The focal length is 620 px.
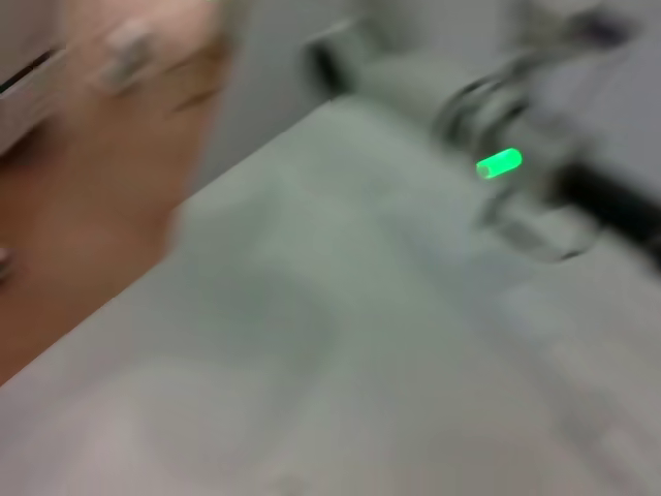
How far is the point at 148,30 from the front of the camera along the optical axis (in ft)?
5.842

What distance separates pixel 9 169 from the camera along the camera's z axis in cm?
134.1

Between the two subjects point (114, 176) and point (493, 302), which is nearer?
point (493, 302)

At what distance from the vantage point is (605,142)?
26.79 inches

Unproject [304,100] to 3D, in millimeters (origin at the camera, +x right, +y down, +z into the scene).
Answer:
(-43, -192, 807)

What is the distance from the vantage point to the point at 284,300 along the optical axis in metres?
0.412

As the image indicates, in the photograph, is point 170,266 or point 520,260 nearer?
point 170,266

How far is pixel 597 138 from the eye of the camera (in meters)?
0.680

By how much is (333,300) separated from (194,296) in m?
0.099

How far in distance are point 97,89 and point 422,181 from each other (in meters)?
1.307

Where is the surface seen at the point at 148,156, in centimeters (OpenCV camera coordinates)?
(-47.1, -23.2, 156.4)

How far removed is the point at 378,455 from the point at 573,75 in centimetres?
47.7

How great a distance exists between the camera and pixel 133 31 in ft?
5.766

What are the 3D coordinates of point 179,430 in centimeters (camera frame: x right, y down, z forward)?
(-8.0, 9.1, 31.8)

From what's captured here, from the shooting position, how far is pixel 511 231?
61.2cm

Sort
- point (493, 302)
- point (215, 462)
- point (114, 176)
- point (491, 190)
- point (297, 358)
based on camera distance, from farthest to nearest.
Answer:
point (114, 176), point (491, 190), point (493, 302), point (297, 358), point (215, 462)

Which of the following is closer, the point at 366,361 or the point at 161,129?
the point at 366,361

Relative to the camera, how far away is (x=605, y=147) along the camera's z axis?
68.3 centimetres

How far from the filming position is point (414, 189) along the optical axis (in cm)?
58.5

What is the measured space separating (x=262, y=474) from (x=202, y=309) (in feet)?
0.342

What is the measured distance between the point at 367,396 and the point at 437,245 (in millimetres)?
190

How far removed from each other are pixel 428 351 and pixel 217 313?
154 millimetres

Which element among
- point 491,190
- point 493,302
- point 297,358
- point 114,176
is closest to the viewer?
point 297,358
